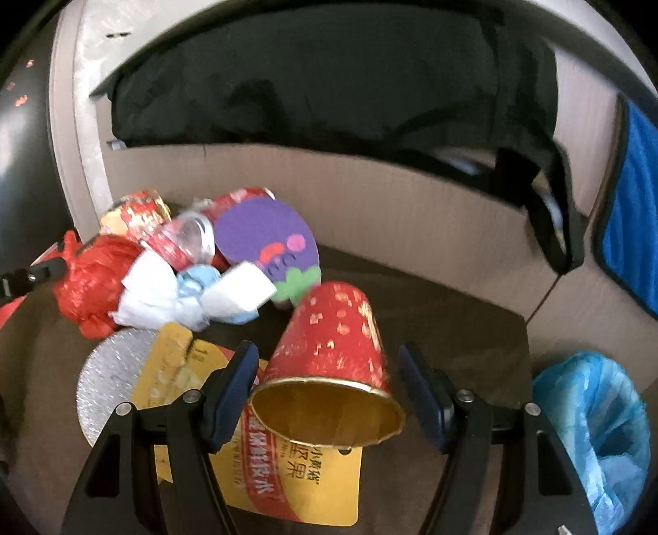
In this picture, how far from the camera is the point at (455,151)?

Approx. 16.6 cm.

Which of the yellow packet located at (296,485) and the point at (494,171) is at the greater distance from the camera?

The point at (494,171).

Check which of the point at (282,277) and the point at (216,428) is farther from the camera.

The point at (282,277).

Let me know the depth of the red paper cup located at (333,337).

Approx. 11.0 cm.

